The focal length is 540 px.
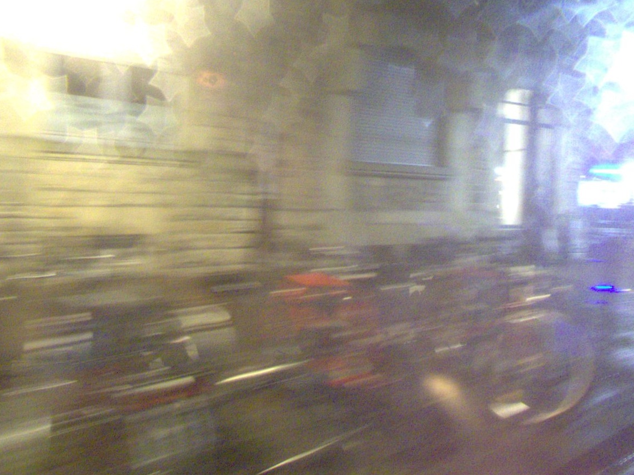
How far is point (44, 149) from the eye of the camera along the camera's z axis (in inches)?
236

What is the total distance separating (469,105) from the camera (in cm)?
984

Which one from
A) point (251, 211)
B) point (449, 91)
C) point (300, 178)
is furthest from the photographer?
point (449, 91)

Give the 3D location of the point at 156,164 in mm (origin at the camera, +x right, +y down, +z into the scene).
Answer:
(-2091, -912, 6916)

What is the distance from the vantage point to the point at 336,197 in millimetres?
8830

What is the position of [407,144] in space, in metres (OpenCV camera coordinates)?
(1.63, -1.61, 9.72)

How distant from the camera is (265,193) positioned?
8150mm

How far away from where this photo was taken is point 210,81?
733cm

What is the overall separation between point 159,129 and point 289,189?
7.10 feet

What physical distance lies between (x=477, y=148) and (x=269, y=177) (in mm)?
4419

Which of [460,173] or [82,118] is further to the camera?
[460,173]

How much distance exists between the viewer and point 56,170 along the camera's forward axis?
6.13 meters

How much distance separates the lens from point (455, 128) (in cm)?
1001

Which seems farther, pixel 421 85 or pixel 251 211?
pixel 421 85

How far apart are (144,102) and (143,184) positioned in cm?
112

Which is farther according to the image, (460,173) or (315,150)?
(460,173)

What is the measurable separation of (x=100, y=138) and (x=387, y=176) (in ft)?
15.5

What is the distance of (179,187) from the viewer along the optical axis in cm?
712

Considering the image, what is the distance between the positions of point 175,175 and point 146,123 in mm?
800

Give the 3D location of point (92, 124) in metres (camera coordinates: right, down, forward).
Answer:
(-2.85, -1.37, 6.66)

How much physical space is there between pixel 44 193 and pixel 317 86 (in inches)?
171

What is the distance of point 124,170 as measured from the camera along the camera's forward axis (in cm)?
662

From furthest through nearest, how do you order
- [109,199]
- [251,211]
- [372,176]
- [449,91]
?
[449,91]
[372,176]
[251,211]
[109,199]
